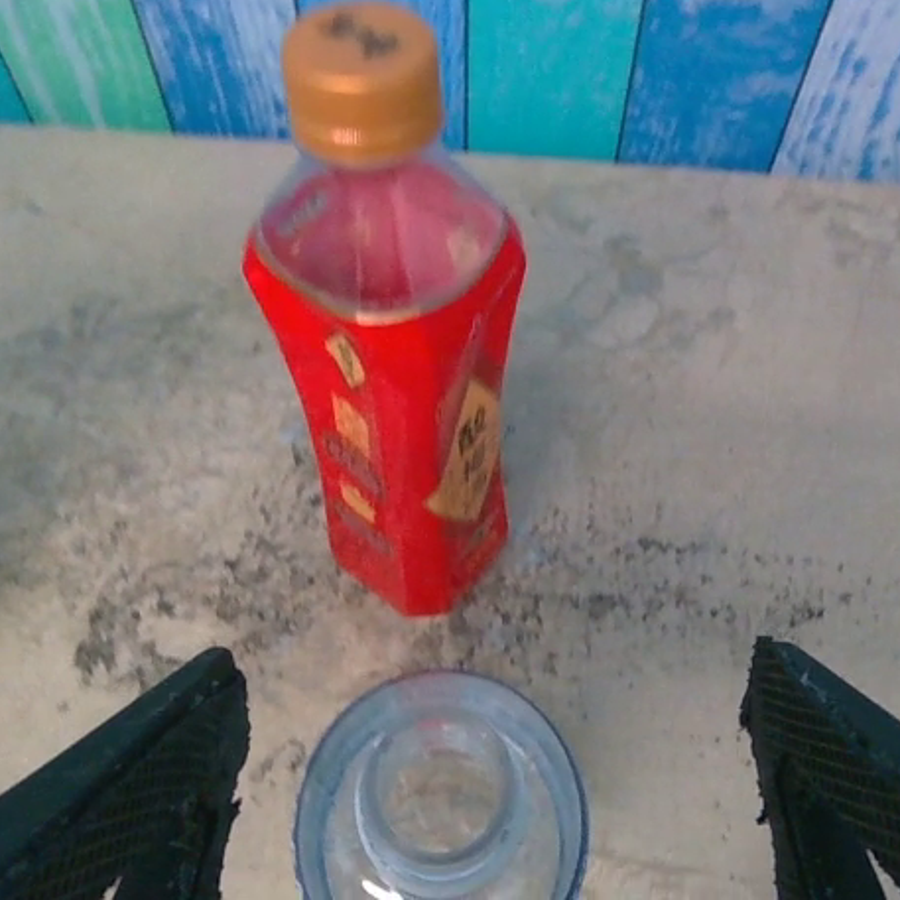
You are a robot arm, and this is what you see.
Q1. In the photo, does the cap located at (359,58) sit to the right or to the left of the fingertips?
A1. left

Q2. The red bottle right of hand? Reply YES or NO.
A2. NO

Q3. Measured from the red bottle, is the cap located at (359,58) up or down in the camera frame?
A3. up

